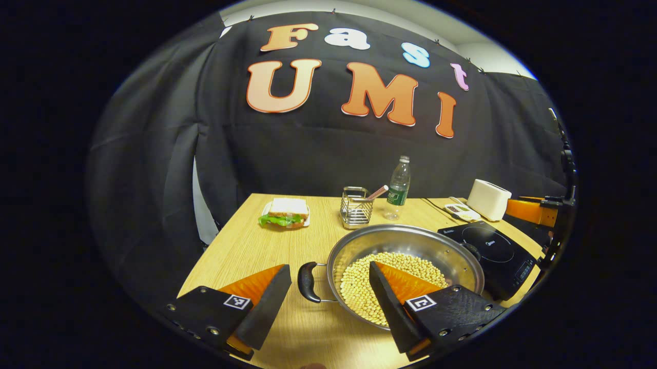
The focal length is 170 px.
The estimated depth of the spot at pixel column 348, row 92 from the camera is 58.6 centimeters.
The estimated depth of the spot at pixel column 452, row 146 from the camera is 71.8 centimeters.
The estimated depth of the spot at pixel column 219, row 211 from the camera is 65.1 centimeters.
The estimated depth of the spot at pixel column 416, row 206 from the camera is 62.4 centimeters.
The estimated depth of the spot at pixel column 298, row 219 from the camera is 40.1 centimeters.
The estimated depth of the spot at pixel column 274, row 152 from the camera is 66.2 centimeters.
The camera sees the spot at pixel column 236, row 79 at a depth of 49.1 centimeters.
